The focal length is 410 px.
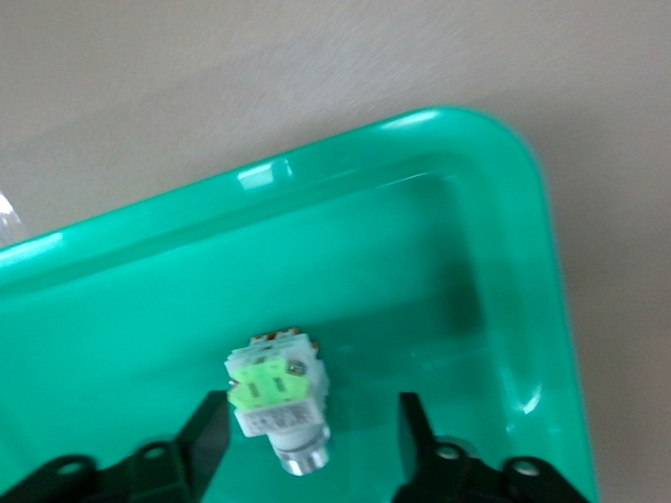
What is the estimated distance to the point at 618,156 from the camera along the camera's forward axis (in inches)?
6.26

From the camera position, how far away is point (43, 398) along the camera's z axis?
8.61 inches

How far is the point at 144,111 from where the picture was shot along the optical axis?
167 mm

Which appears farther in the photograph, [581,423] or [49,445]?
[49,445]

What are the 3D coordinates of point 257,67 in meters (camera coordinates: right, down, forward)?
(-0.032, -0.074, 0.158)

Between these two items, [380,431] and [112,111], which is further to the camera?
[380,431]

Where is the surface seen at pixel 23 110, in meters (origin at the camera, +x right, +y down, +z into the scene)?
(-0.133, -0.062, 0.171)

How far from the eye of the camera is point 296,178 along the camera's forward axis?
6.12 inches

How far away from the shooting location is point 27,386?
0.216 m

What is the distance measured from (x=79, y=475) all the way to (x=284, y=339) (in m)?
0.095

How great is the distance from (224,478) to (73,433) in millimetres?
88

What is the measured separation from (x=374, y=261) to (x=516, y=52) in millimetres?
97

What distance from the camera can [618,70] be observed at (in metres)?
0.149

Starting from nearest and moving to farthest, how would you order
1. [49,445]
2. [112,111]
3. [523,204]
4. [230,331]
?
[523,204]
[112,111]
[230,331]
[49,445]

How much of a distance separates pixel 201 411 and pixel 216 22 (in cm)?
14.3

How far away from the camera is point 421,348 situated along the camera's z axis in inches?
7.53

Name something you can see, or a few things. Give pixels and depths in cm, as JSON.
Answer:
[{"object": "tray floor", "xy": [419, 262], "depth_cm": 17.7}]

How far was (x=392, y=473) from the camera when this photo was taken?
0.218 m
